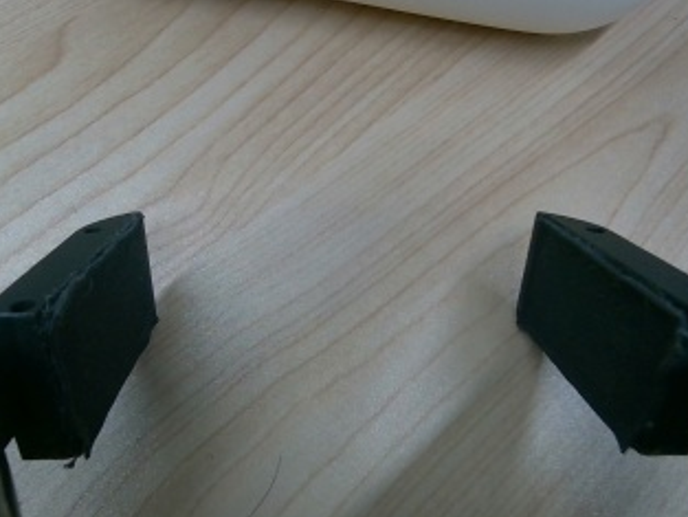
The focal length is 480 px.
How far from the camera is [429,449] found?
97mm

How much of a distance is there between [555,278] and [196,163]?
3.38 inches

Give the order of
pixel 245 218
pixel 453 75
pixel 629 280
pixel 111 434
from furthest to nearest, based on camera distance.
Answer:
pixel 453 75 > pixel 245 218 > pixel 111 434 > pixel 629 280

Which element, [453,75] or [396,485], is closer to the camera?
[396,485]

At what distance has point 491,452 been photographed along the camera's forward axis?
0.097 metres

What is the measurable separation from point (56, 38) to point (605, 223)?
0.516ft

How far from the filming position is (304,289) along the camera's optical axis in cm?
10.8

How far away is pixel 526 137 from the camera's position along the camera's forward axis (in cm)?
12.8

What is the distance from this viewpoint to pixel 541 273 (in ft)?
0.291

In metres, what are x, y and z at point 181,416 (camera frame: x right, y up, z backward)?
(-0.034, -0.033, -0.096)

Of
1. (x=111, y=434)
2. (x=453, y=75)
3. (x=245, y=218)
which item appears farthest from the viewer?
(x=453, y=75)

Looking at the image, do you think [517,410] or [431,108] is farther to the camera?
[431,108]

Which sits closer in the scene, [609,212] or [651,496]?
[651,496]

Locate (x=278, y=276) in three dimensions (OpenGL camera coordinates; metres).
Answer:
(-0.015, -0.004, -0.109)

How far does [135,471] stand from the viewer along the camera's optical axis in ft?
0.298

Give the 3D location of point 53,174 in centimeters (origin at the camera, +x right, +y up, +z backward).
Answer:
(-7.4, 2.1, -11.5)

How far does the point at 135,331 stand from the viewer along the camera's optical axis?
8.2 centimetres

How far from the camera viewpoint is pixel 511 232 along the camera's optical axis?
0.384ft

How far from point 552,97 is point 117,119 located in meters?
0.118

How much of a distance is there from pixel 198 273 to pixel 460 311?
60 mm

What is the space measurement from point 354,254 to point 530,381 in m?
0.046

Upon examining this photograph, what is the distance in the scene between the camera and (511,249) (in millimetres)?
115
